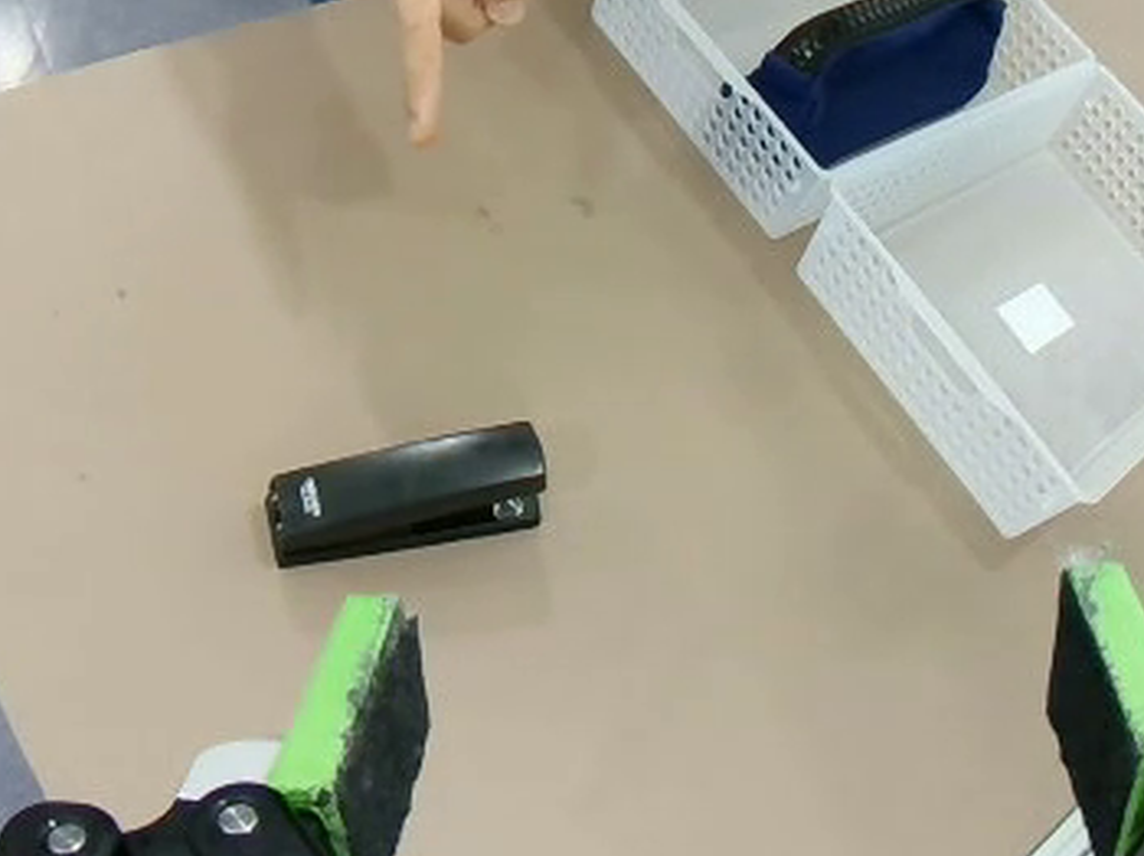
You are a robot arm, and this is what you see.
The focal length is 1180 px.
Would carrying the black stapler @ (459, 485) to the dark navy pouch @ (903, 57) move it farther from the camera or closer to the camera?
A. closer
B. farther
B
left or right: which way must the dark navy pouch @ (903, 57) shift to be centred horizontally in the frame?
A. left
B. right
A
To reach the dark navy pouch @ (903, 57), which vertical direction in the picture must the black stapler @ (459, 485) travel?
A. down
B. up
B
is the dark navy pouch @ (903, 57) left or right of the black stapler @ (459, 485) in this picture?
A. right
B. left
A
